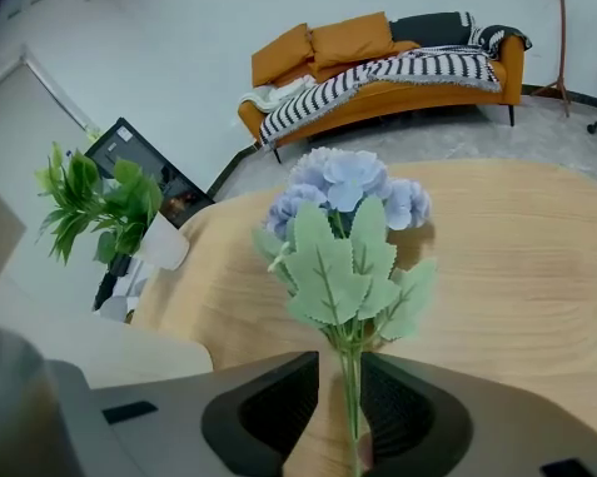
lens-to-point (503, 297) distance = 8.1 cm
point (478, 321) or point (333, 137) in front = Point (478, 321)
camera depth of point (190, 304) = 28.6 cm
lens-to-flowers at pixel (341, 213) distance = 12.2 cm
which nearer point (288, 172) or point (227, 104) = Point (288, 172)
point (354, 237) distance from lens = 10.8 cm
